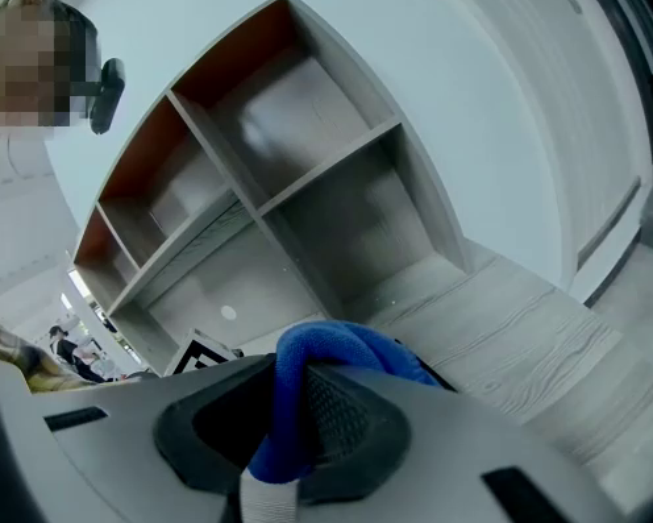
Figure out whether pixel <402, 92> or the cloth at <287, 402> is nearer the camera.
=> the cloth at <287, 402>
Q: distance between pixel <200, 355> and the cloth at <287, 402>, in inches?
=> 5.9 inches
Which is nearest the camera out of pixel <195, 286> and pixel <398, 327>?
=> pixel <398, 327>
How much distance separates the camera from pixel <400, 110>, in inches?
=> 8.7 inches
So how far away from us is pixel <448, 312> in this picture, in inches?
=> 11.5 inches
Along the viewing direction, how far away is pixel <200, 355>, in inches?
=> 7.2 inches
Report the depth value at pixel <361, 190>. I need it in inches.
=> 15.3 inches
